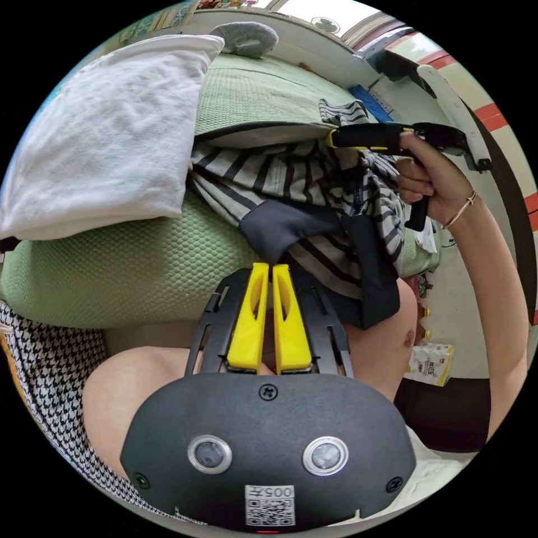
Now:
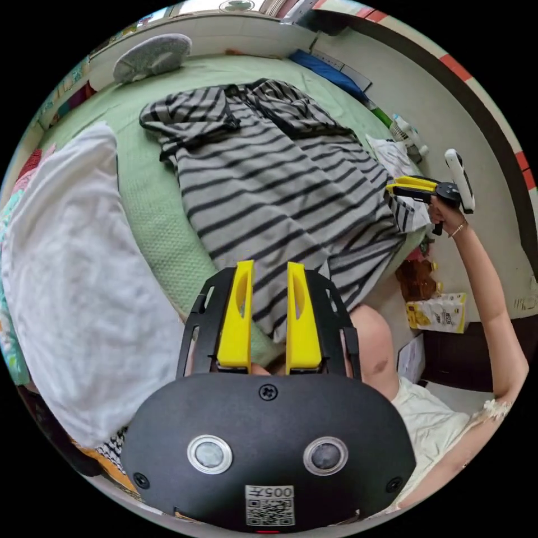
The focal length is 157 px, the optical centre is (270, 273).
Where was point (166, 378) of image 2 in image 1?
[120, 194]
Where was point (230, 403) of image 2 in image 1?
on the gripper
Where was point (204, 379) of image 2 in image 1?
on the gripper
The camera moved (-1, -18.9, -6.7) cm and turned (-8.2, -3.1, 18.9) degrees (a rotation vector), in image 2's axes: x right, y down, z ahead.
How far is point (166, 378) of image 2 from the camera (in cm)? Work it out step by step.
Same point in image 1: (120, 194)
Lens distortion: too large to triangulate
Depth by eye ≈ 16.3 cm
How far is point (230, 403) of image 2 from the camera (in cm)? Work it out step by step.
Same point in image 1: it moves with the camera, so can't triangulate
Depth by eye ≈ 4.2 cm
